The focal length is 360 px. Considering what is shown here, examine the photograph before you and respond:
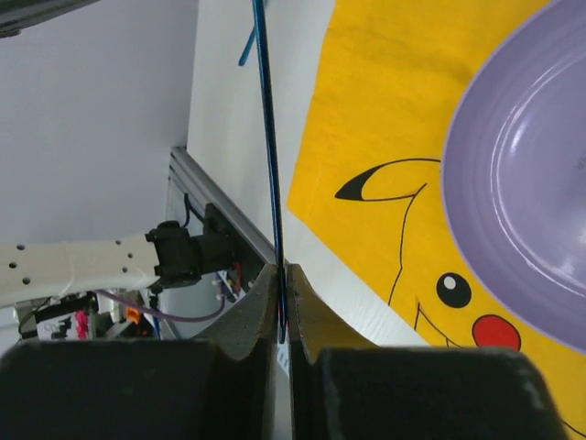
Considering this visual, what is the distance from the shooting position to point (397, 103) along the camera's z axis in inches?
11.86

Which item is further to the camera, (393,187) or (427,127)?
(393,187)

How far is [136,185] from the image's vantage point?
0.769m

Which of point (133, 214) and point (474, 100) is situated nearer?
point (474, 100)

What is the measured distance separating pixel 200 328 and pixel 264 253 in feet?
1.154

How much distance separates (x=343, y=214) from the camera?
373mm

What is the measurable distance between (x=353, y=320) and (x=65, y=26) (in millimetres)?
613

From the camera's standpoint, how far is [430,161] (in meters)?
0.284

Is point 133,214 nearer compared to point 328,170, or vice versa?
point 328,170

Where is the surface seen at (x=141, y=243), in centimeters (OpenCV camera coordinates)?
(-19.8, 2.7, 46.8)

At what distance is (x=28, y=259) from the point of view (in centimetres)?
37.5

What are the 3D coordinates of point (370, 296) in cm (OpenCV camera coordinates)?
(7.8, 7.4, 36.2)

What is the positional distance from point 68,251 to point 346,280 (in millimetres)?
315

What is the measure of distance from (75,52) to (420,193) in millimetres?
599

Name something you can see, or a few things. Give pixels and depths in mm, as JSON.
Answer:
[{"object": "light blue utensil", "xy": [247, 47], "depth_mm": 474}]

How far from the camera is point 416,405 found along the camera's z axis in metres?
0.031

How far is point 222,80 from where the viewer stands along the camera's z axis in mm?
547

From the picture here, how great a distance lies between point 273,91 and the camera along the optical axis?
44.3cm
